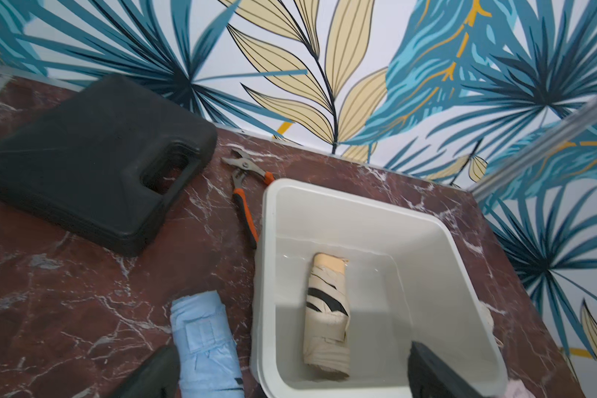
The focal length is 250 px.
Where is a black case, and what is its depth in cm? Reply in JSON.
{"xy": [78, 169], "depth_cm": 29.8}
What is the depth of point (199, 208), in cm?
40.5
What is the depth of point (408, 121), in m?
0.597
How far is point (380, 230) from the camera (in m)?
0.380
